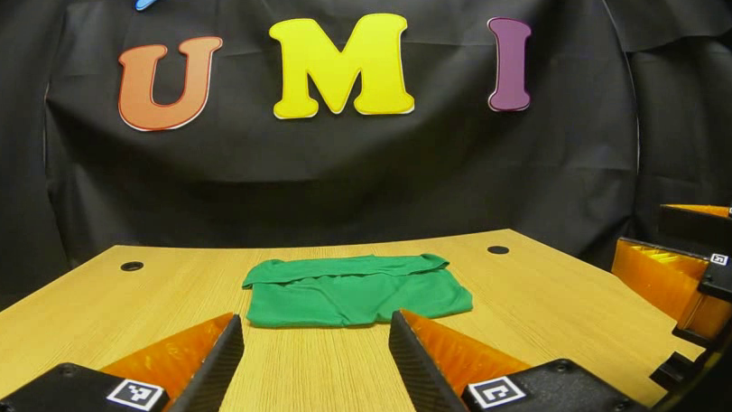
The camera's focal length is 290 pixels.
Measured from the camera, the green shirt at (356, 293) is 46 cm away.
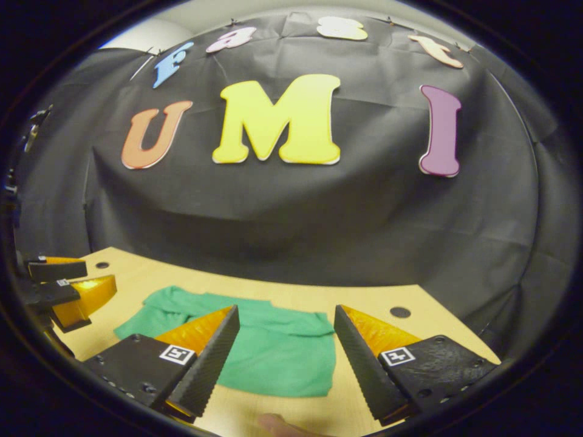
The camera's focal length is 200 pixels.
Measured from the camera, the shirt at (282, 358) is 23 cm away.
